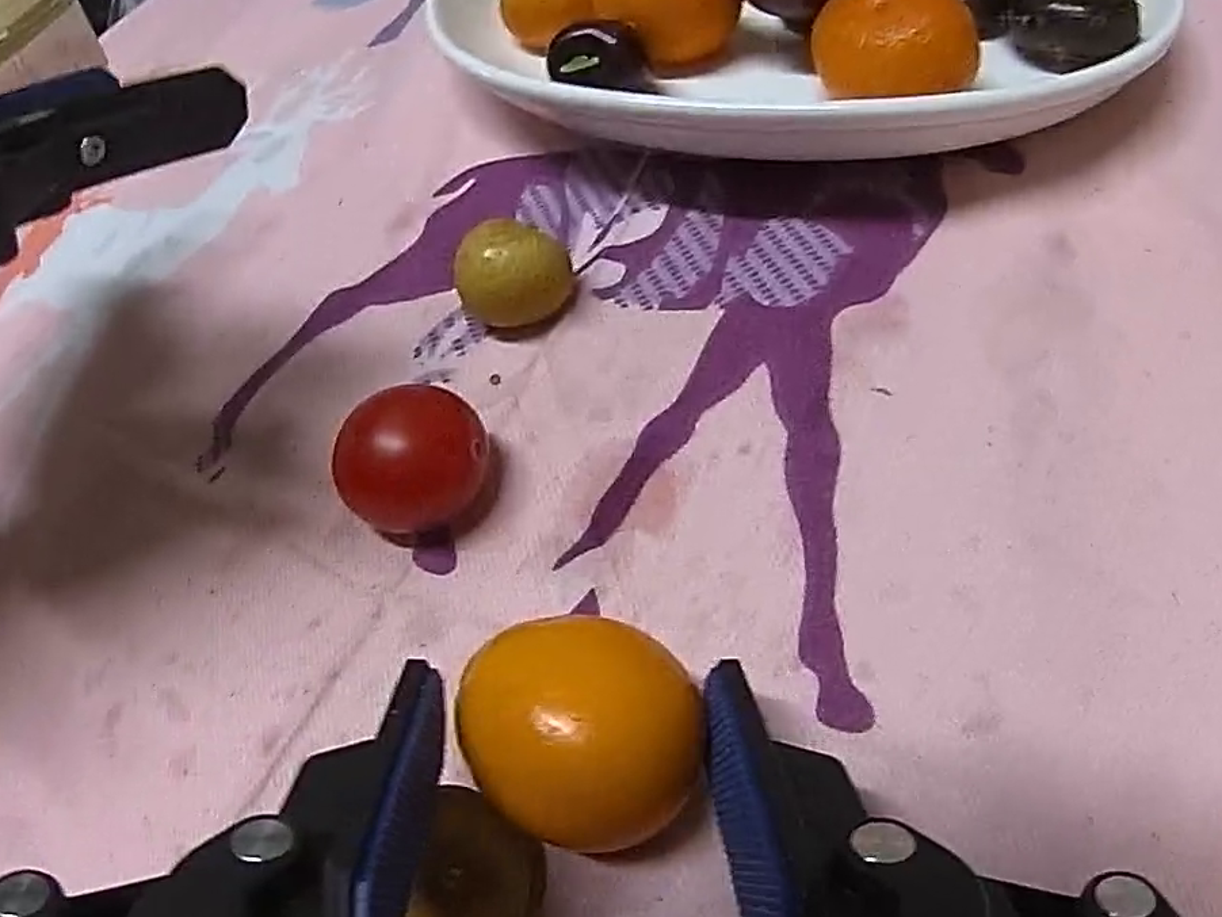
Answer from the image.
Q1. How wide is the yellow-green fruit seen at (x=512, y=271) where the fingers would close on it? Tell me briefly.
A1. About 2.7 centimeters.

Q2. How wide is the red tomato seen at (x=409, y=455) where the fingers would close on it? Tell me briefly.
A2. About 3.2 centimeters.

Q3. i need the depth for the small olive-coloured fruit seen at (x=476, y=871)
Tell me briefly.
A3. Close to 10.7 centimeters.

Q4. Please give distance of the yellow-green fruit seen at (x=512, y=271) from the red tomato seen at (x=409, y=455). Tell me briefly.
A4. 5.3 centimeters or so.

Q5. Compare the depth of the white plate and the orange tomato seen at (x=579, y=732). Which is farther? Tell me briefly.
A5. The white plate, by depth.

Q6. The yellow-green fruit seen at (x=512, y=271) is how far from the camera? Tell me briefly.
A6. It's 18.1 centimeters away.

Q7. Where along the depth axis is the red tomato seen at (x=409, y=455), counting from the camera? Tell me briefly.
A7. Estimated at 15.2 centimeters.

